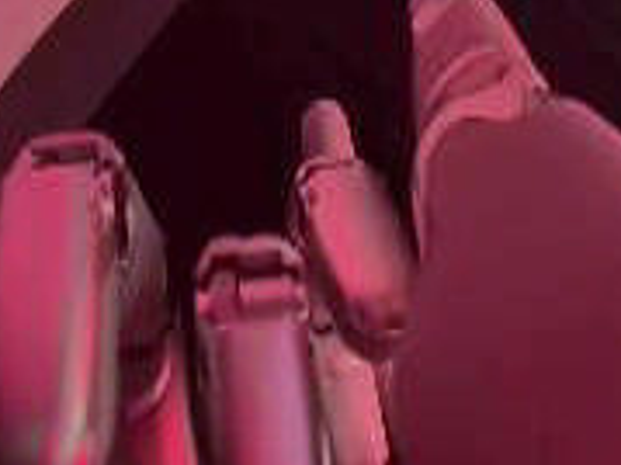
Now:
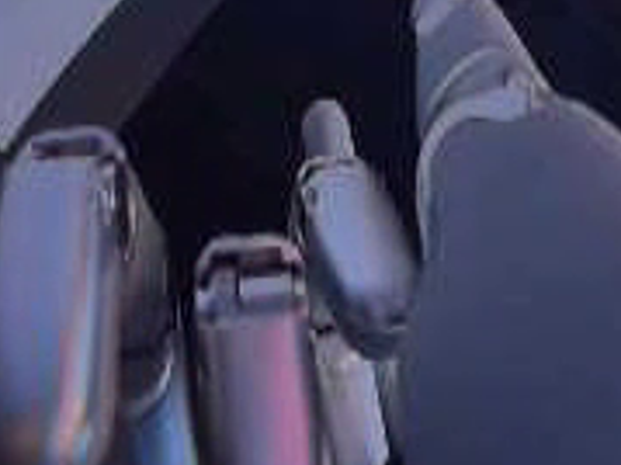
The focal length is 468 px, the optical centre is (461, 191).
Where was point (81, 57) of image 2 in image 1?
[52, 32]
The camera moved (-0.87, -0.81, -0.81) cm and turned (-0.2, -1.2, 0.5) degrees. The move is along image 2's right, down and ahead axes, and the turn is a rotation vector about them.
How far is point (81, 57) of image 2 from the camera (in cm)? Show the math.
Same point in image 1: (52, 32)
Lens distortion: too large to triangulate
Depth by eye: about 19.3 cm
